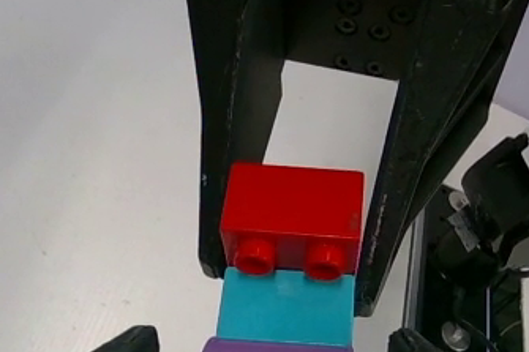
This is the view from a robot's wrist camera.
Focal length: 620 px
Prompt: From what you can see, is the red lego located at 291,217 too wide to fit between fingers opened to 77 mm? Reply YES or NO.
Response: NO.

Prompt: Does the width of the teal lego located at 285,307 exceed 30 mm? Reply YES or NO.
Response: NO.

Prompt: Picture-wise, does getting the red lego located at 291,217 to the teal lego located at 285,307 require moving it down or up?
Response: Down.

